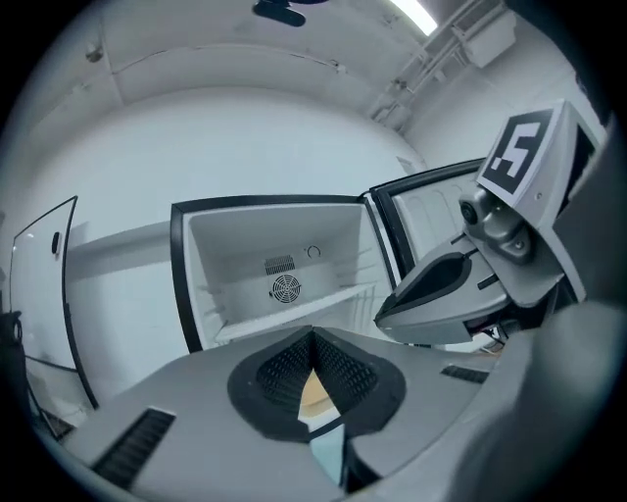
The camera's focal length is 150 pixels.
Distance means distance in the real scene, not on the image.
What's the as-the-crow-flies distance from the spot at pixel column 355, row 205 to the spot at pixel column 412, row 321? around 289 millimetres
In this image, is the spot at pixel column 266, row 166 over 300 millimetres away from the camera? yes
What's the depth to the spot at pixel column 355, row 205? around 330 millimetres
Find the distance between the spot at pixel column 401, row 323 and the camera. around 97 millimetres
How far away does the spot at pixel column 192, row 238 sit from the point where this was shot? around 191 millimetres
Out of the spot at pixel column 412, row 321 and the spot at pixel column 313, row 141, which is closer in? the spot at pixel column 412, row 321
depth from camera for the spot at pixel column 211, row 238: around 245 millimetres
